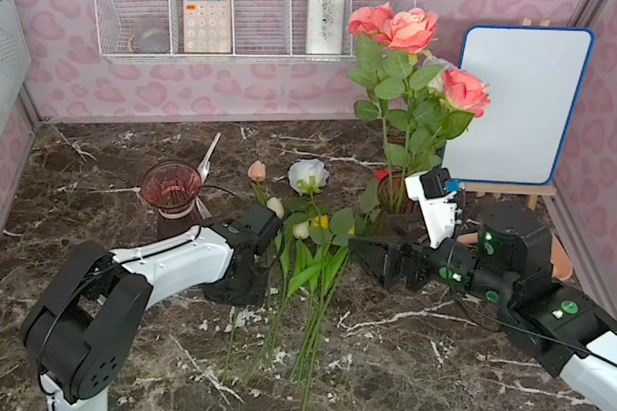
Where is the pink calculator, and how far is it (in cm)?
(206, 9), 95.5 cm
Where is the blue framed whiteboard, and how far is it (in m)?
(533, 77), 0.903 m
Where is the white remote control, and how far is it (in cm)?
(325, 6), 93.8 cm
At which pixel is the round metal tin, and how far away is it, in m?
(150, 41), 0.950 m
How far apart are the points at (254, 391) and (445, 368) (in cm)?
31.9
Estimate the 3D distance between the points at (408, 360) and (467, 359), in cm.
9.8
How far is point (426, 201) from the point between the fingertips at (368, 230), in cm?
11.2
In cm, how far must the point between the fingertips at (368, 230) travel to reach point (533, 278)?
22.2
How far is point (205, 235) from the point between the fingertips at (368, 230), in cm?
22.9
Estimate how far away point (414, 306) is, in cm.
93.4
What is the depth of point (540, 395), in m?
0.836
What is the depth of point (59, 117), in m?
1.267
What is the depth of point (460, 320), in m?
0.916
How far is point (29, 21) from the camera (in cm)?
107.2
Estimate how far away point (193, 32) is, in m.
0.959
